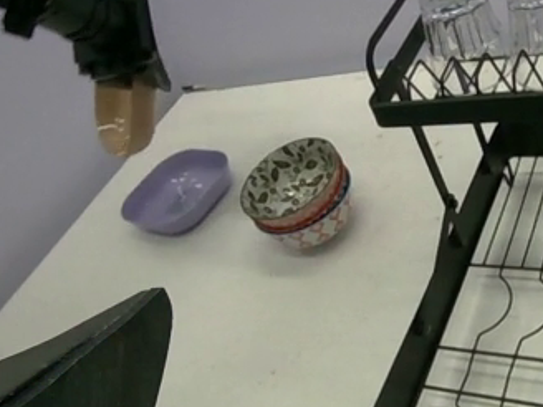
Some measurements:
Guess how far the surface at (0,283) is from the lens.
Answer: 99.1 cm from the camera.
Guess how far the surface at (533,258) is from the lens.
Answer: 55.9 cm from the camera.
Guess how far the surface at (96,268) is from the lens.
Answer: 90.6 cm from the camera.
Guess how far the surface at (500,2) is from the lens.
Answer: 52.4 cm from the camera.
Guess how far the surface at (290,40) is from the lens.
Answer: 105.4 cm from the camera.
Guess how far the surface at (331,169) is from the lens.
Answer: 70.3 cm from the camera.
